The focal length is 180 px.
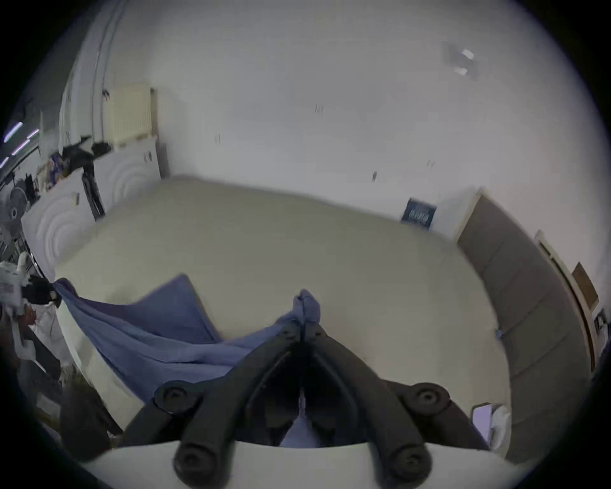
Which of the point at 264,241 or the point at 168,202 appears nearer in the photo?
the point at 264,241

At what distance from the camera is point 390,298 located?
47.2cm

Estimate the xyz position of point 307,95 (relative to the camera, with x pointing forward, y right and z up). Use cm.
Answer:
(70.2, 0.9, 74.3)

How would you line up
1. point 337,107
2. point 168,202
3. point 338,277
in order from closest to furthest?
1. point 338,277
2. point 337,107
3. point 168,202

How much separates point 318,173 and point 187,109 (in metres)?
1.08

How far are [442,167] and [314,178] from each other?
0.70 metres

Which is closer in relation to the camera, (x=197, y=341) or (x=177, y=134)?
(x=197, y=341)

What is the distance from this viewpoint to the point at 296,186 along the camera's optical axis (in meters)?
0.99

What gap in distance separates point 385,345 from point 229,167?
1215 millimetres

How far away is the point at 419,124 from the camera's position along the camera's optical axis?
0.63 metres

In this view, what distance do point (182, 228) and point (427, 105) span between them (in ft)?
4.05

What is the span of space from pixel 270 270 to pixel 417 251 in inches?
23.51

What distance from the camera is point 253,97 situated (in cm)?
76.0

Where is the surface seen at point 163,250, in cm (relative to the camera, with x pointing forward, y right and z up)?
(51.8, -51.0, -2.0)

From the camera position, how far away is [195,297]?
16.02 inches

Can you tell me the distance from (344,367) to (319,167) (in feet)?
3.15

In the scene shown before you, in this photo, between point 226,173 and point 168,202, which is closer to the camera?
point 168,202

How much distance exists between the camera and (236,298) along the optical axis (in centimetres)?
43.1

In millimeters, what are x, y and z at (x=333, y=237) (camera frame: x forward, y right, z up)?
(694, 106, 30)

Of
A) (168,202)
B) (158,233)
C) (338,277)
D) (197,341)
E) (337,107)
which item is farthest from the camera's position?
(168,202)

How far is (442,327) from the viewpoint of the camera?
0.38 meters

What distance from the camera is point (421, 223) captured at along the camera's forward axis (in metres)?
0.89

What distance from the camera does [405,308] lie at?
44.2cm
